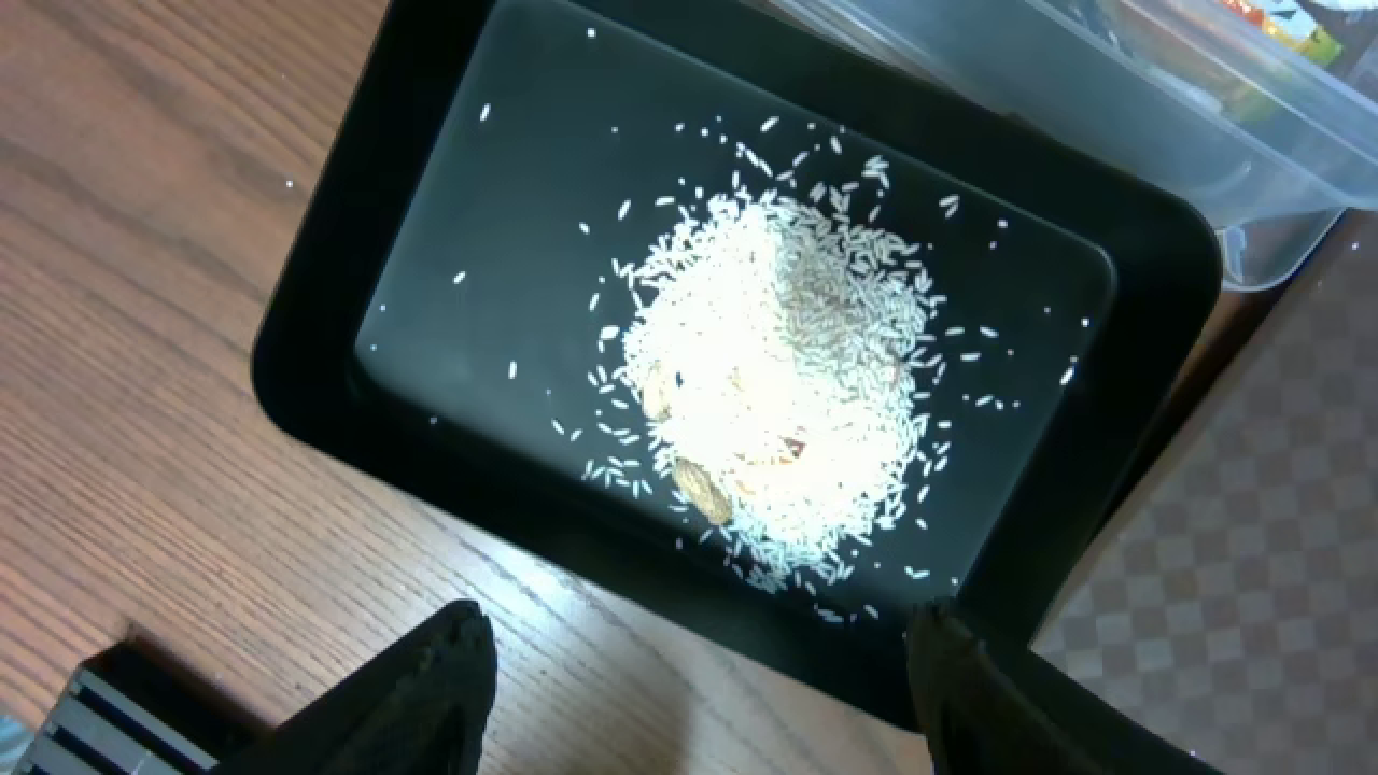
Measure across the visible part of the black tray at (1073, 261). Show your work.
True size: about 27.4 cm
Opposite edges: (341, 131), (1107, 496)
Size in the image = sqrt((1107 - 341)^2 + (496 - 131)^2) = 849 px
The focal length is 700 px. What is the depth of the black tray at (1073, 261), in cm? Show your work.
Distance = focal length * true size / size in the image = 700 * 27.4 / 849 = 22.6 cm
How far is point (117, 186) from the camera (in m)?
0.272
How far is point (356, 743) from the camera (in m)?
0.061
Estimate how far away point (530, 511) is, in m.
0.258
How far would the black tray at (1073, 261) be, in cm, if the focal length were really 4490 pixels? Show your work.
Distance = focal length * true size / size in the image = 4490 * 27.4 / 849 = 144.9 cm
